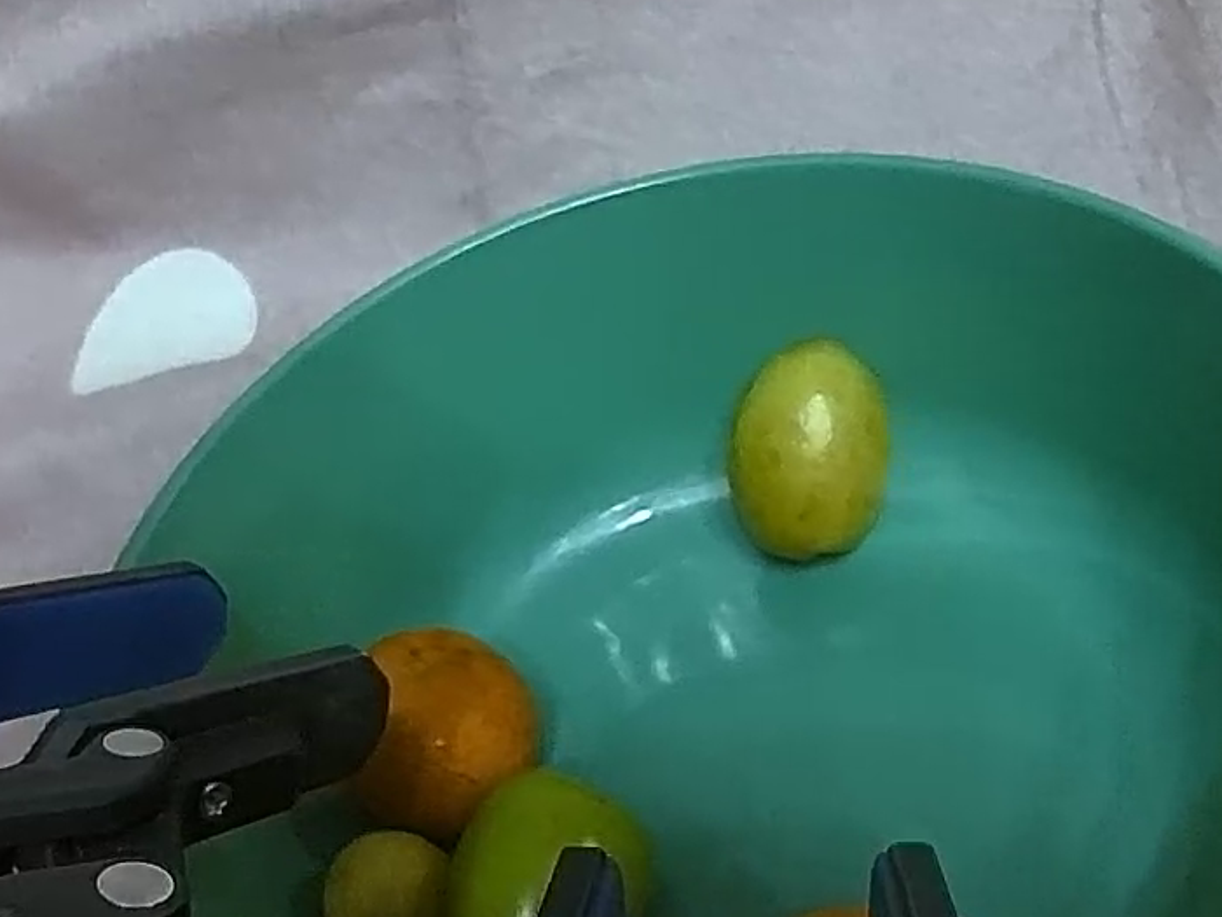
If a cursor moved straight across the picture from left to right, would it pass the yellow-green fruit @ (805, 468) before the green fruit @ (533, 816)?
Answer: No.
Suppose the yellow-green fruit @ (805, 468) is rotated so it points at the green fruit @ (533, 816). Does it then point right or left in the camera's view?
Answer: Left.
